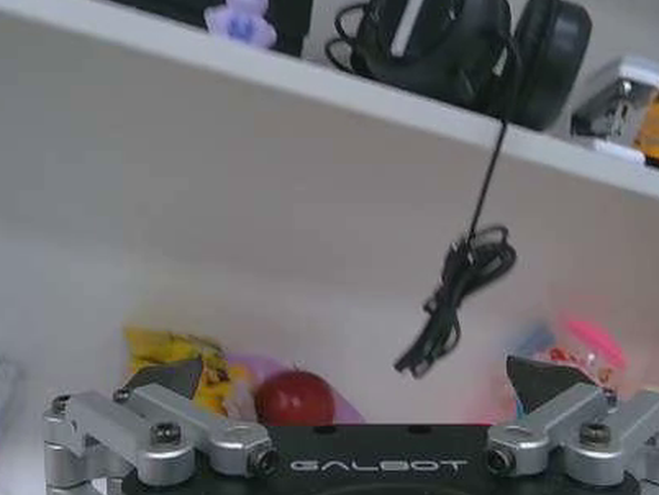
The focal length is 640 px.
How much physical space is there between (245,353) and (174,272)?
11.6 cm

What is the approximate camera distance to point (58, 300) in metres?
0.608

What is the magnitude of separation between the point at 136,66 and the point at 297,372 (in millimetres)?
312

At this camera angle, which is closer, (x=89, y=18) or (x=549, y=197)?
(x=89, y=18)

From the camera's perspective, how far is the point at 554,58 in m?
0.428

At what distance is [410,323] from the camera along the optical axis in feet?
2.358

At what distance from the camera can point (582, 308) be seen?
779 millimetres

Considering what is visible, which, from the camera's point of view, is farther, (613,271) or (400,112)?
(613,271)

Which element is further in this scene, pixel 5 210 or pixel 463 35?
pixel 5 210

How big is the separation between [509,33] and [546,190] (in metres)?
0.325

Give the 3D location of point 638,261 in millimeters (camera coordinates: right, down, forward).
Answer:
(373, 17, 777)

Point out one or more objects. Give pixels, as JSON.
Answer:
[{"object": "dangling cord", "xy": [464, 267]}]

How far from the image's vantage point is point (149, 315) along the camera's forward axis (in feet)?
2.088

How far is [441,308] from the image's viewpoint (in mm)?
423

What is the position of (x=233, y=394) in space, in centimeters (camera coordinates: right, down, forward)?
(-8.4, 12.8, 56.6)

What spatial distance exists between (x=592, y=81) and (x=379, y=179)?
0.721 feet

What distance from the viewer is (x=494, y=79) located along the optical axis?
1.389ft

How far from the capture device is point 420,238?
69.0 centimetres
